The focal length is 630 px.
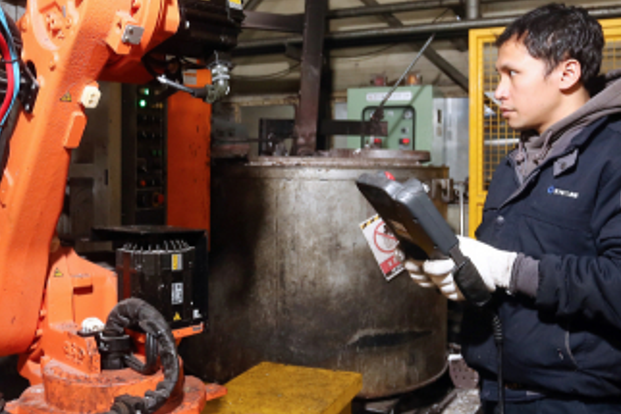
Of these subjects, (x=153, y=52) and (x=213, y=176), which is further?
(x=213, y=176)

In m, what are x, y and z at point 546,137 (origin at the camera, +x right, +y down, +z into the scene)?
(0.55, -0.17, 1.55)

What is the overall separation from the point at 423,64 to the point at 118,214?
350cm

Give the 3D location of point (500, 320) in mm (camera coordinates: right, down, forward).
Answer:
(433, 259, 1548)

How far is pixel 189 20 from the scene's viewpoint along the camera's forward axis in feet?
5.17

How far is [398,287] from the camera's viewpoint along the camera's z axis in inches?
152

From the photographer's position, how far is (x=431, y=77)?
5.84 metres

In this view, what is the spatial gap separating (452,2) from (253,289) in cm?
332

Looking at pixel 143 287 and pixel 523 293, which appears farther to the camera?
pixel 143 287

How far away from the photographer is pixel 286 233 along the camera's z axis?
3765mm

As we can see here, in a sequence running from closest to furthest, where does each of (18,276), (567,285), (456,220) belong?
1. (567,285)
2. (18,276)
3. (456,220)

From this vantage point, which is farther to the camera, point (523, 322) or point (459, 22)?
point (459, 22)

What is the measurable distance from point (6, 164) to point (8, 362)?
159cm

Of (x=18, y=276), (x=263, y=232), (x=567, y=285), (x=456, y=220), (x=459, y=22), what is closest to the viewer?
(x=567, y=285)

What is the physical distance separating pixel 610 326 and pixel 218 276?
2830 millimetres

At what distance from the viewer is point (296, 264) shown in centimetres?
378

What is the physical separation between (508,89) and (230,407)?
58.9 inches

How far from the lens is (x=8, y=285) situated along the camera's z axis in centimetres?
165

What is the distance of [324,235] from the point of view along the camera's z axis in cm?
374

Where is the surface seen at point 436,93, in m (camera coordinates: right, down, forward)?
(1.11, -1.02, 5.72)

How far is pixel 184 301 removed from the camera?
180 centimetres

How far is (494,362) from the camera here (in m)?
1.57

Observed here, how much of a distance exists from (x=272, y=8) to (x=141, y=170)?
11.8ft
